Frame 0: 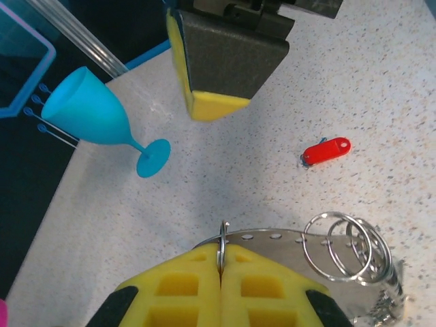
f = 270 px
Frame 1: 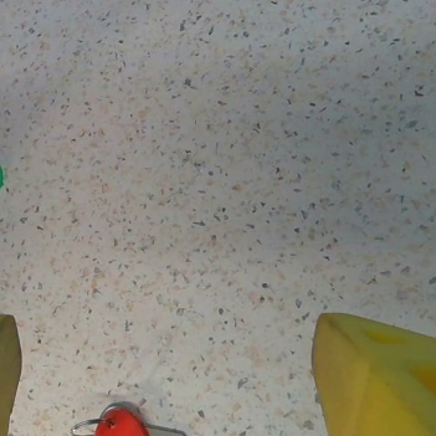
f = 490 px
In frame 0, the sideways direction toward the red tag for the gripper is right.
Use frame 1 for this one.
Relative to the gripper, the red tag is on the left.
